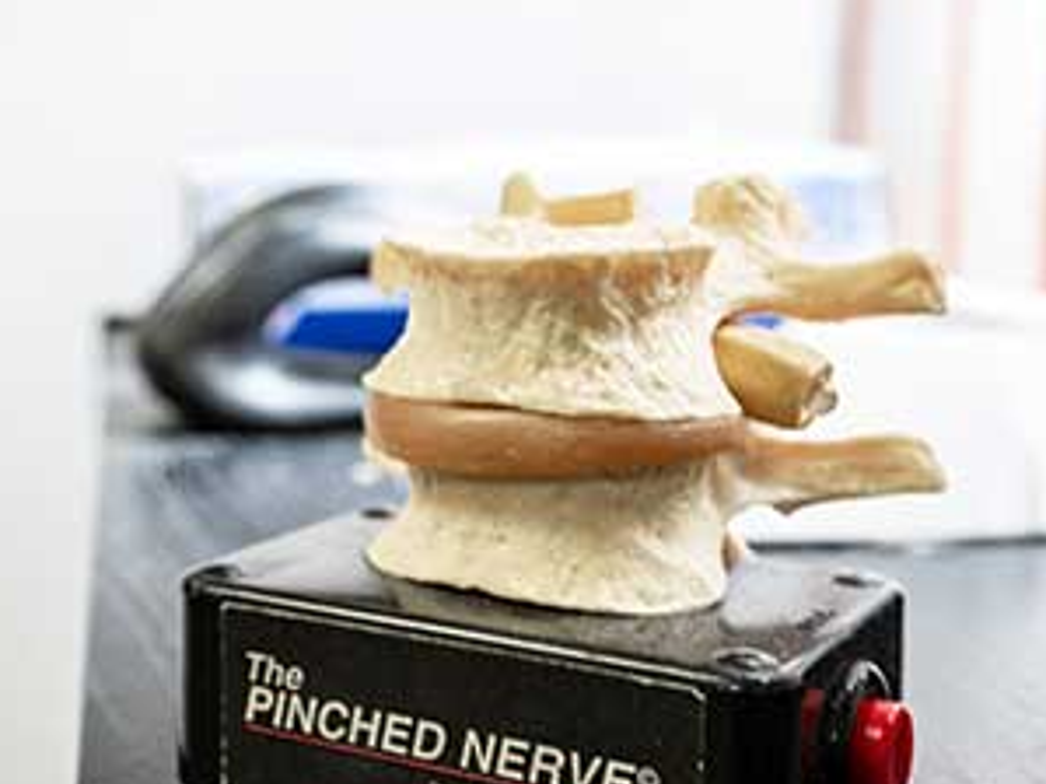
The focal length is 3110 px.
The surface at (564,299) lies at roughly 18.4 in from the camera.
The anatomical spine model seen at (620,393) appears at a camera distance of 18.3 in.
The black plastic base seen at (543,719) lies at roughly 17.9 in from the camera.
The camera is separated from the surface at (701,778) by 17.3 in.
